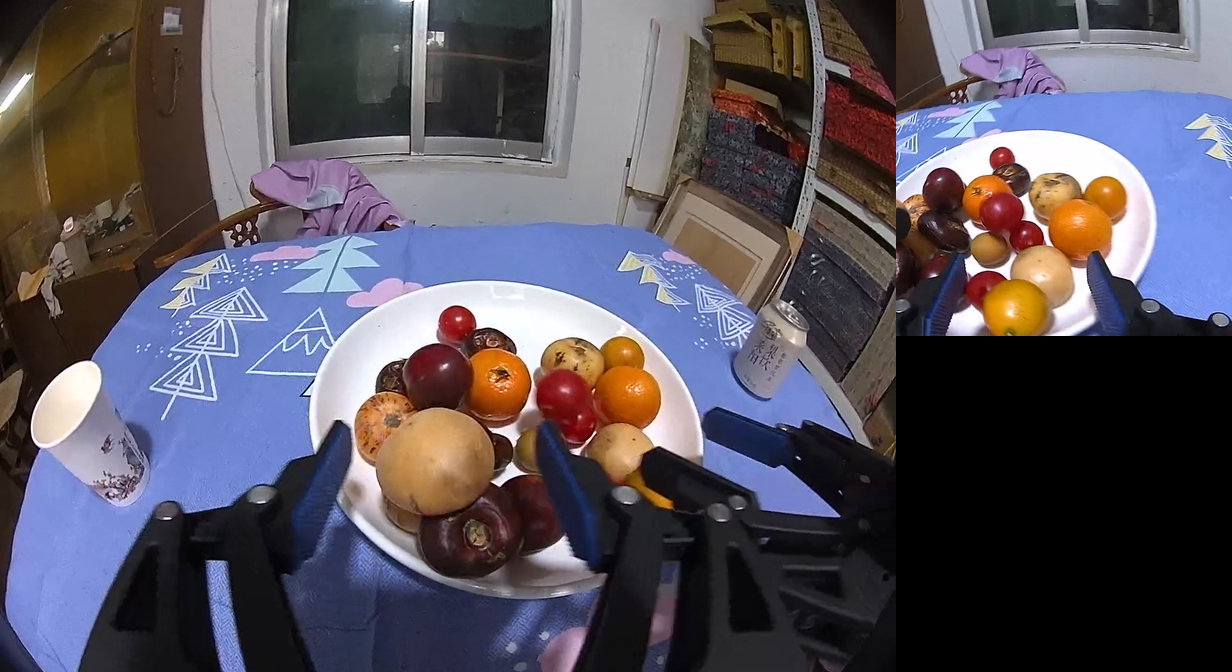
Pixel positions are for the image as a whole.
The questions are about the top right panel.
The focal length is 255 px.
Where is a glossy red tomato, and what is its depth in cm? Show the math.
Pixel: (1001, 212)
Opposite edges: (989, 231), (1012, 194)
Span in pixels = √((1012 - 989)² + (231 - 194)²) = 44 px
Physical span ≈ 3.2 cm
Distance from the camera = focal length · physical span / span in pixels = 255 · 3.2 / 44 = 18.5 cm
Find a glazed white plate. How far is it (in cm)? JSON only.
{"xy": [1139, 191], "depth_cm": 20.3}
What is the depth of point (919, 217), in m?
0.198
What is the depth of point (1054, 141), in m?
0.291
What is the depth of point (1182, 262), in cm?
17.7
